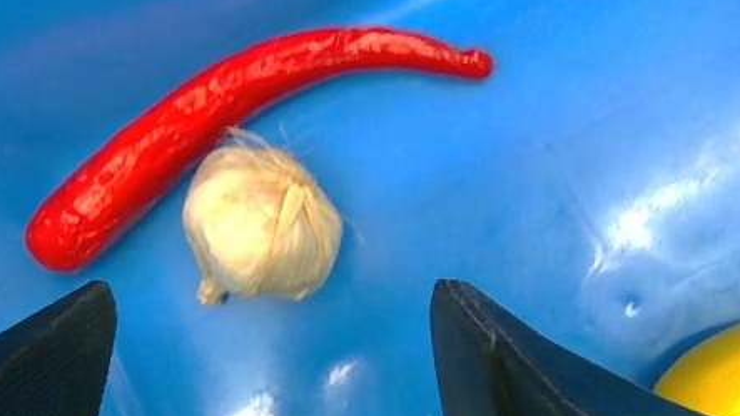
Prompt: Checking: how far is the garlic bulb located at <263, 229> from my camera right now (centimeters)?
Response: approximately 19.9 centimeters

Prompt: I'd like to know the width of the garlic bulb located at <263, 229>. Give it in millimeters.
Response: approximately 45 millimeters

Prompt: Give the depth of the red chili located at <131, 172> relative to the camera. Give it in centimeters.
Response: approximately 22.9 centimeters

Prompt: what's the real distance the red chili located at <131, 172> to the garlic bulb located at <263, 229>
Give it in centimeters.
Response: approximately 5.6 centimeters

